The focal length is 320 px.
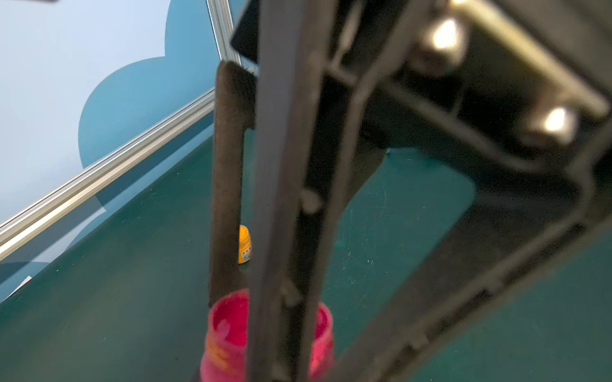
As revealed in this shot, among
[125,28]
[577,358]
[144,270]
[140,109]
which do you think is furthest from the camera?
[140,109]

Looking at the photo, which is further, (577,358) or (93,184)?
(93,184)

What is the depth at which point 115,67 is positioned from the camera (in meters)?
0.476

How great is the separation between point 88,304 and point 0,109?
0.257 meters

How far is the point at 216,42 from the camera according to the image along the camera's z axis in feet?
2.184

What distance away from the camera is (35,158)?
0.398 metres

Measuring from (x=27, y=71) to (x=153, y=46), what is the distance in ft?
0.675

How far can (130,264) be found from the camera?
1.282 ft

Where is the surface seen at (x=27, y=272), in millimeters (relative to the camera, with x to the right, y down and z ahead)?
(-392, 106, 399)

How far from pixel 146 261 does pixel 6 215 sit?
20.1cm

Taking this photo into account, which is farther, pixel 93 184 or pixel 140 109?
pixel 140 109

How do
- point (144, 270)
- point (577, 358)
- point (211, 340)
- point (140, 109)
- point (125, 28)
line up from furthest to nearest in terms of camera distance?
point (140, 109) → point (125, 28) → point (144, 270) → point (577, 358) → point (211, 340)

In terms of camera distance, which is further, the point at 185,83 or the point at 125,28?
the point at 185,83

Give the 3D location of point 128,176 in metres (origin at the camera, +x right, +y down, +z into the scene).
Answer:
(-0.306, -0.023, 0.510)

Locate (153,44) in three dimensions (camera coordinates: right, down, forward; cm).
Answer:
(-27.3, -24.3, 53.3)

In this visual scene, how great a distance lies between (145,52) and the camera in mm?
521

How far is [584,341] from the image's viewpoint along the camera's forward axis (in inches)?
11.40

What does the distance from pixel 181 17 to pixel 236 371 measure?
2.149 ft

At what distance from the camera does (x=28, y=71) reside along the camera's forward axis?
374 millimetres

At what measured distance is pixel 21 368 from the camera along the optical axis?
0.950ft

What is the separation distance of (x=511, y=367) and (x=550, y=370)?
1.03 inches

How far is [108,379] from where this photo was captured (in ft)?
0.912

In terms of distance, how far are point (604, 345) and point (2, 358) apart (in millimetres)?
557
